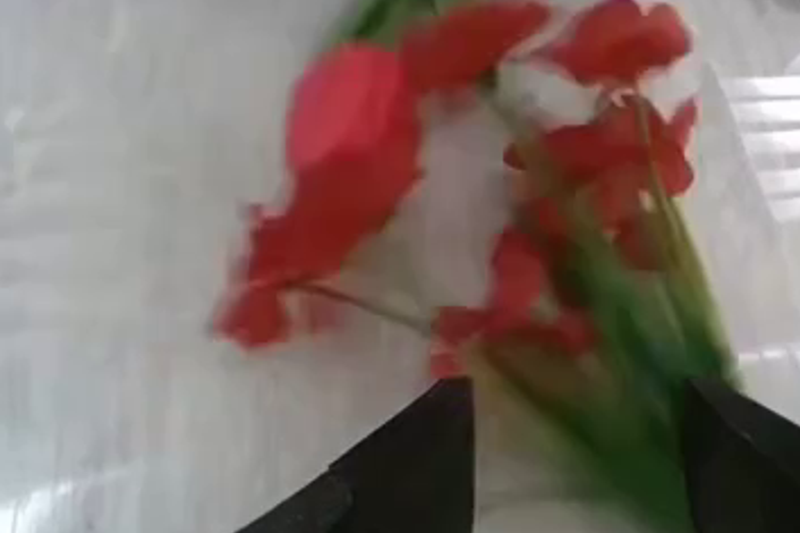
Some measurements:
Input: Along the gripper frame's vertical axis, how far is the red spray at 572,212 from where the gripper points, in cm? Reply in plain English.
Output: To bring the jaws onto the red spray at 572,212 vertically in the wrist view, the gripper should travel 0.5 centimeters up.
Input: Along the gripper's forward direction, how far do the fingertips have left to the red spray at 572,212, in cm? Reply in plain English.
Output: Ignoring sideways offset, the red spray at 572,212 is ahead of the fingertips along the tool axis by 10.3 centimeters.
